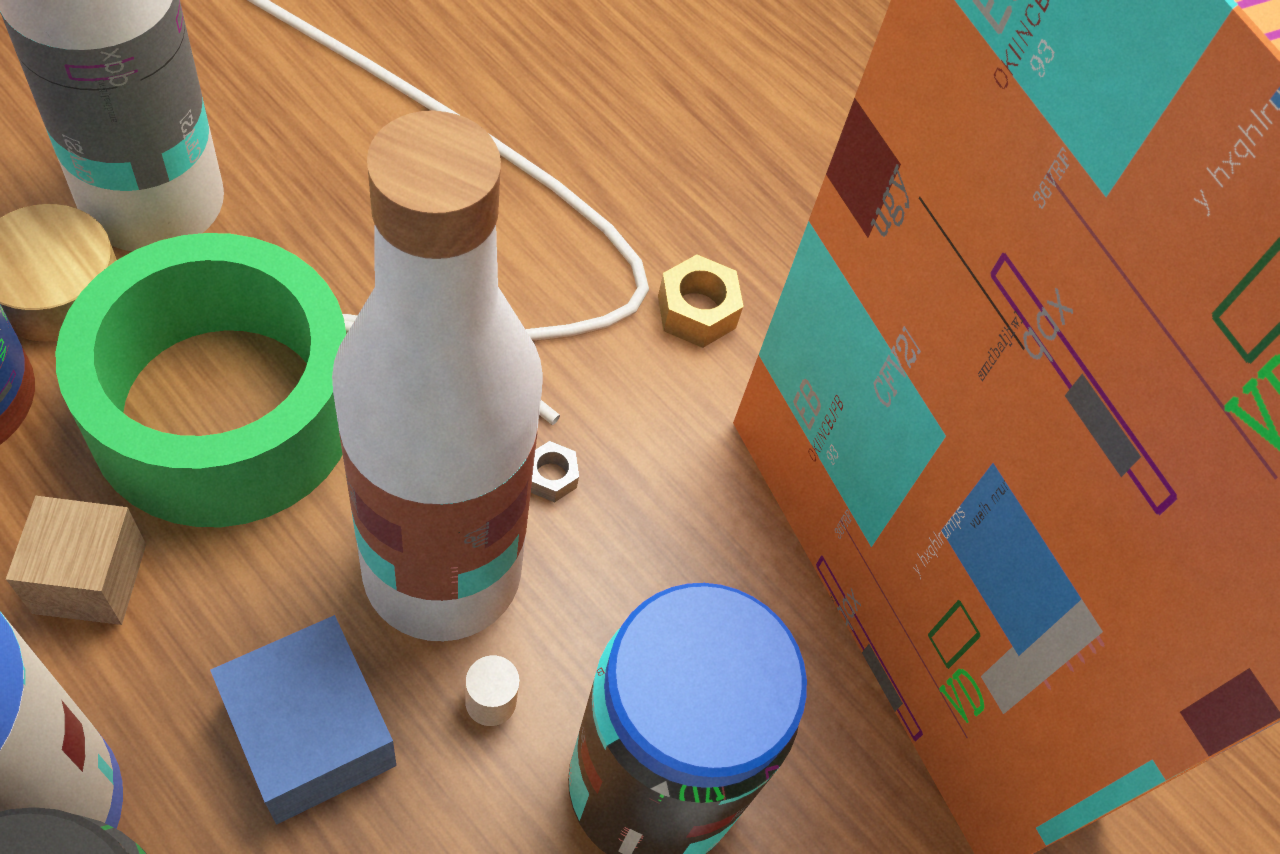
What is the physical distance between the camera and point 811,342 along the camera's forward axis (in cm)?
45.2

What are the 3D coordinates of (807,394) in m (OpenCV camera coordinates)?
(0.060, -0.012, 0.469)

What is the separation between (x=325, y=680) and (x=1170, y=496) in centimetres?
27.3

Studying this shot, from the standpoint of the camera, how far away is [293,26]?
2.026 feet

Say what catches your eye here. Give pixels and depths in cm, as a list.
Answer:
- cap (491,690): 45.1 cm

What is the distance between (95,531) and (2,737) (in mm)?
133

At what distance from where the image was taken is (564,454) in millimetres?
514

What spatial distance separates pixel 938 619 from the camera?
43.3cm

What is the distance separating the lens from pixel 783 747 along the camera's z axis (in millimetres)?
356

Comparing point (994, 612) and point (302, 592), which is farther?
point (302, 592)

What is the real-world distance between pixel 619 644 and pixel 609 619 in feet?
0.436

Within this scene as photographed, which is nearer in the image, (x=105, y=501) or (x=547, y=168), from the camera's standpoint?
(x=105, y=501)

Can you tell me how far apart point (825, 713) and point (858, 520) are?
3.03 inches

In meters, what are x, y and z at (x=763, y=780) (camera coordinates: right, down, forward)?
(0.035, 0.099, 0.367)

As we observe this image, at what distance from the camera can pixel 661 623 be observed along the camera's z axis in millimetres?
365

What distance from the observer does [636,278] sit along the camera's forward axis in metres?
0.568

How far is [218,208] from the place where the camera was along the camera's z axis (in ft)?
1.839

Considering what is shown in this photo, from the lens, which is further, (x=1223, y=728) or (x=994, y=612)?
(x=994, y=612)
